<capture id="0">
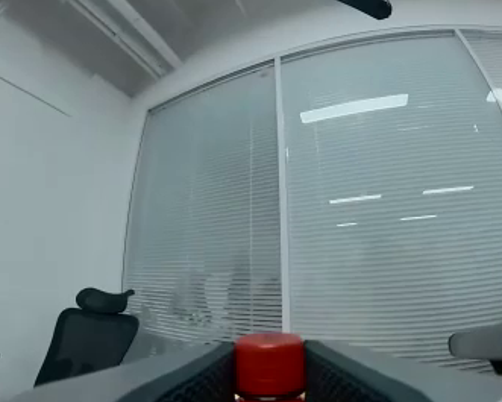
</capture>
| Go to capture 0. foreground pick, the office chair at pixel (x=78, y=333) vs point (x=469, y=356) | point (x=469, y=356) |
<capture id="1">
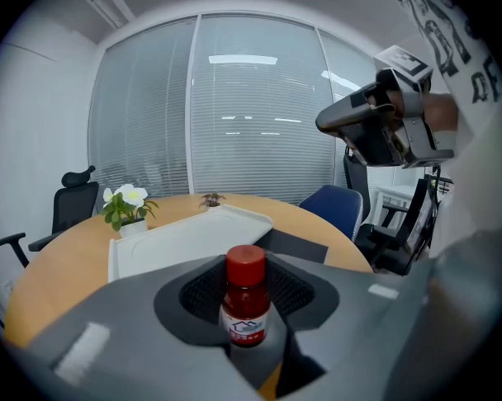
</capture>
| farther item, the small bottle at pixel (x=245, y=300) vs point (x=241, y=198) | point (x=241, y=198) |
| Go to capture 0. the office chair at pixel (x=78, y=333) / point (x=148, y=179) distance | 1.011 m |
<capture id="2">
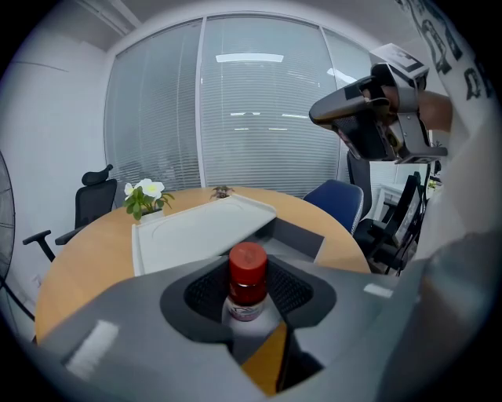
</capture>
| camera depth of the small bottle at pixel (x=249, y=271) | 0.084 m |
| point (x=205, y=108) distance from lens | 0.685 m |
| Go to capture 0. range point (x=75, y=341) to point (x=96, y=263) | 0.532 m |
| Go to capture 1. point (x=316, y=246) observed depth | 0.182 m |
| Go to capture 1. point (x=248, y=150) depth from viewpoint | 0.801 m |
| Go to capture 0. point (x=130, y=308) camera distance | 1.260 m |
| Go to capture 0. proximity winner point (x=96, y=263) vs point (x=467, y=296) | point (x=467, y=296) |
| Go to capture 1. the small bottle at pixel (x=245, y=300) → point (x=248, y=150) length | 0.829 m |
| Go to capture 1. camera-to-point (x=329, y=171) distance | 0.912 m |
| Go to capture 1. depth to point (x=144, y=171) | 0.733 m |
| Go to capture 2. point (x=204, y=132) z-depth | 0.746 m |
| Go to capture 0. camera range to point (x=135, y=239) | 1.394 m |
